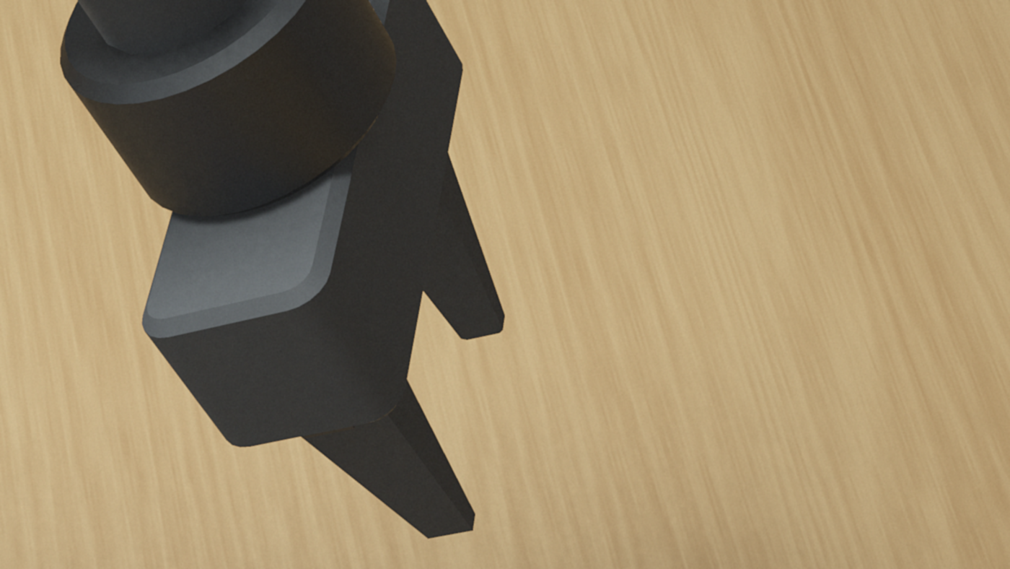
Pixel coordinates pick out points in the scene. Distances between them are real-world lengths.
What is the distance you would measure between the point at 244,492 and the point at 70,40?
14.76 inches

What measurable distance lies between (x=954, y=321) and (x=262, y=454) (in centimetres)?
26.1

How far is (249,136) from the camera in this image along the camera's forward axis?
0.54m

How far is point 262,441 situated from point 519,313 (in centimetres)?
38.4

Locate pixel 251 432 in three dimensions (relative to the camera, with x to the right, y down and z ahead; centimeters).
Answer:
(-5.7, 3.3, 56.1)

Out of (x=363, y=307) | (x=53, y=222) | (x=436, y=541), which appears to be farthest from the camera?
(x=53, y=222)

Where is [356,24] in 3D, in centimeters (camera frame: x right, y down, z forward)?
(-3.2, -5.7, 54.8)

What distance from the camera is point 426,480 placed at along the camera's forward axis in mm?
599

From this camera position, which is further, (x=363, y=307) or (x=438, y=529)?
(x=438, y=529)

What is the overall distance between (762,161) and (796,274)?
0.05m

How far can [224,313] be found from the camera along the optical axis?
536 millimetres

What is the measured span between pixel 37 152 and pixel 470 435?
21.4cm

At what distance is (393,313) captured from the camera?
559 millimetres

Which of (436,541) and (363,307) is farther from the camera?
(436,541)

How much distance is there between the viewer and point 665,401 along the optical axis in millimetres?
920

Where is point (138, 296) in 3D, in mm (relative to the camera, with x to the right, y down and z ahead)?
(-139, 5, 951)

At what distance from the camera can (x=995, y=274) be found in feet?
3.10

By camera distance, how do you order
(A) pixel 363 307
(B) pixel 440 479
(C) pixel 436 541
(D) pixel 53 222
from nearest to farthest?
1. (A) pixel 363 307
2. (B) pixel 440 479
3. (C) pixel 436 541
4. (D) pixel 53 222

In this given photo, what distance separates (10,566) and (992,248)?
1.256ft

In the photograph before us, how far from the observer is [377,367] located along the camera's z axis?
1.798 ft

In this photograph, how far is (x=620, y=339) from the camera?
3.067 feet

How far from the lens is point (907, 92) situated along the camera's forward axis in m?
0.99

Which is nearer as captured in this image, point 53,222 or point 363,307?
point 363,307
